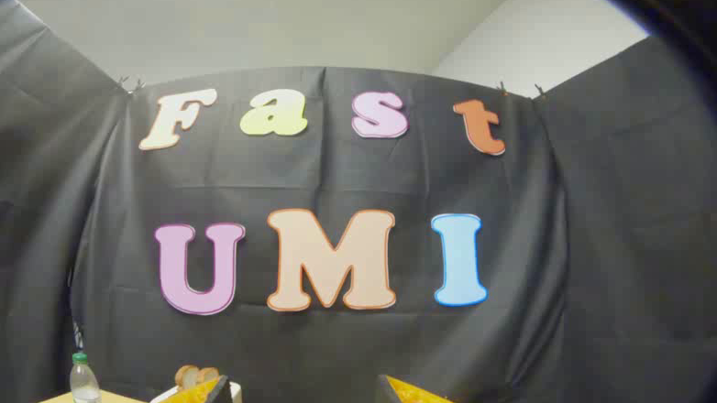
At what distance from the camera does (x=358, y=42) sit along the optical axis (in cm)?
199.9

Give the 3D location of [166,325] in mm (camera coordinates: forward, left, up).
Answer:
(673, 559, -394)

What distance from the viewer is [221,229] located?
2.663 ft

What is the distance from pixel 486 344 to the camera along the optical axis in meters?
0.69

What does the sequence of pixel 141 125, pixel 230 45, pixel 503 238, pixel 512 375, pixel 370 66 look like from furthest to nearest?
pixel 370 66 → pixel 230 45 → pixel 141 125 → pixel 503 238 → pixel 512 375

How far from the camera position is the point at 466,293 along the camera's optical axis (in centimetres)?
78.4

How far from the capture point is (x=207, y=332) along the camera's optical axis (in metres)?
0.68

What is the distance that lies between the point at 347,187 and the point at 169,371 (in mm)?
851

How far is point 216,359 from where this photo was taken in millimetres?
648

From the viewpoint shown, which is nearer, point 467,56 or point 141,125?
point 141,125

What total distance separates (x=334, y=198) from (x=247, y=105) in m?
0.56

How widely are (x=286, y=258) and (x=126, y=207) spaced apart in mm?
634

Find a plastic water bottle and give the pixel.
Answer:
(87, 392)

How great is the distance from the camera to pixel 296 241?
82.0 cm

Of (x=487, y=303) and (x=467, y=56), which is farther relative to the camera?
(x=467, y=56)

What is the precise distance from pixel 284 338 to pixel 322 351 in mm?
109

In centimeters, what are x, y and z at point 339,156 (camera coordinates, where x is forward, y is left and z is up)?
(96.5, 5.7, 17.0)

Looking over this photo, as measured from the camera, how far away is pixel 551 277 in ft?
2.61
